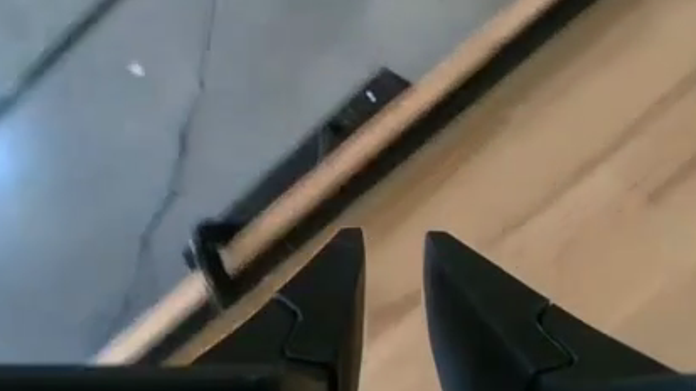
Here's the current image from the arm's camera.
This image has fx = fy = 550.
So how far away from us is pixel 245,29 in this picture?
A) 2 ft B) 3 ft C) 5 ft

C

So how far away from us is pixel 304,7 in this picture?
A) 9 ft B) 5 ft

B

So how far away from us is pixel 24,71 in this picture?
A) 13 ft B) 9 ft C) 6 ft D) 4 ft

C

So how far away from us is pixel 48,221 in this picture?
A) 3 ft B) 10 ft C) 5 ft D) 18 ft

C

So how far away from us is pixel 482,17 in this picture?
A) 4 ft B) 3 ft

A

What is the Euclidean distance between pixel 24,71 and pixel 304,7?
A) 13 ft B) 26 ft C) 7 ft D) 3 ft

D

